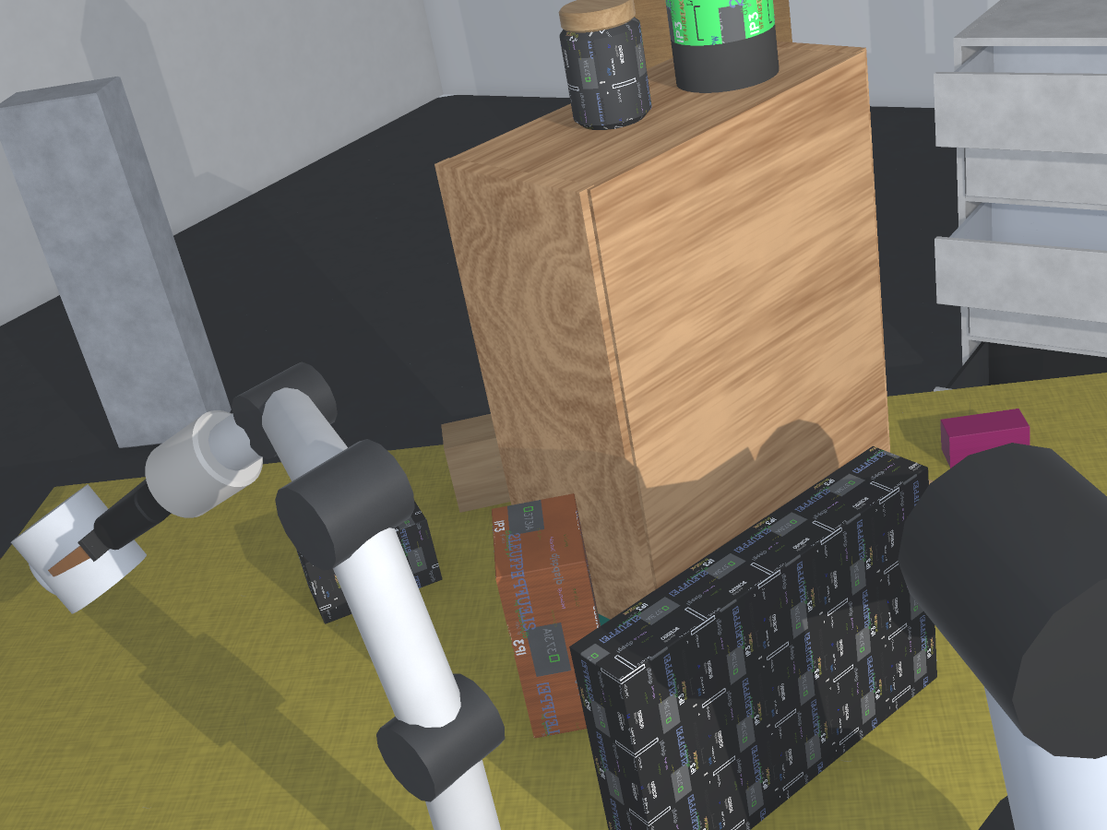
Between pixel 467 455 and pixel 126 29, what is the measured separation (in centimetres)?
349.3

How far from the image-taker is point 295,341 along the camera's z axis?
364.7cm

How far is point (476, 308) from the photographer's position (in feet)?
3.69

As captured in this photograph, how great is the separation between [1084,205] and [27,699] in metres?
1.98

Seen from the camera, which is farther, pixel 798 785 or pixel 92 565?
pixel 92 565

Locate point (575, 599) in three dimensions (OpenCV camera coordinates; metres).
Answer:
(0.016, 0.141, 1.015)

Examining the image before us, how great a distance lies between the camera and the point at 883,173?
3.97 metres

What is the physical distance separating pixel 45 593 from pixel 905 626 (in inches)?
35.12

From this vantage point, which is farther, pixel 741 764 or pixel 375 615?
pixel 741 764

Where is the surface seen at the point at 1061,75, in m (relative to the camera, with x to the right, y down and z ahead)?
(0.831, -0.556, 2.183)

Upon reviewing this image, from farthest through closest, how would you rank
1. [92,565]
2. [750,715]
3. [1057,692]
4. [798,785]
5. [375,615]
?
[92,565]
[798,785]
[750,715]
[375,615]
[1057,692]

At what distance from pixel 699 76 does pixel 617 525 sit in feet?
1.25

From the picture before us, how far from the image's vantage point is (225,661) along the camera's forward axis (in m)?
1.25

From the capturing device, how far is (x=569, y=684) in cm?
105.4

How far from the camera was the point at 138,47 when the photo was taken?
14.393 feet

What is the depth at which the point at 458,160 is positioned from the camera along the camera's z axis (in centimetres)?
107.1

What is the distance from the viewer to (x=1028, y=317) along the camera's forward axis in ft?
8.48

